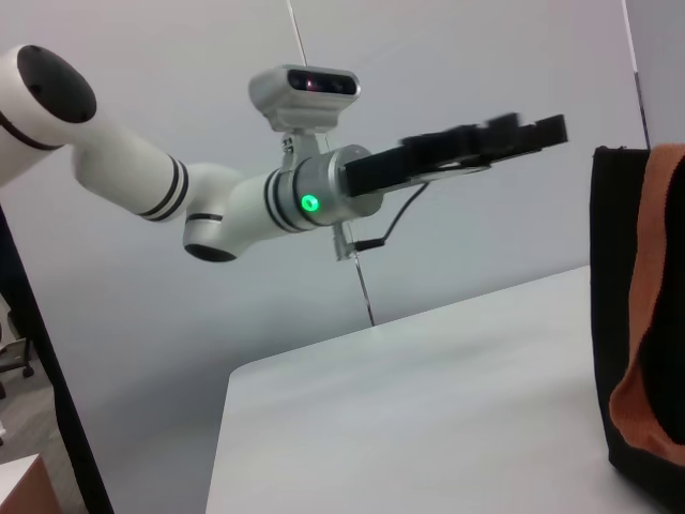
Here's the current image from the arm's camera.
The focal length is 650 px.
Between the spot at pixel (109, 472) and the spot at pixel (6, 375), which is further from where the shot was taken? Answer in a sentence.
The spot at pixel (6, 375) sits farther back.

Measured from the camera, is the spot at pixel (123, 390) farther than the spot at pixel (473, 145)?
yep

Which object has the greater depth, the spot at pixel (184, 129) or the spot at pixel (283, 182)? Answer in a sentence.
The spot at pixel (184, 129) sits farther back.

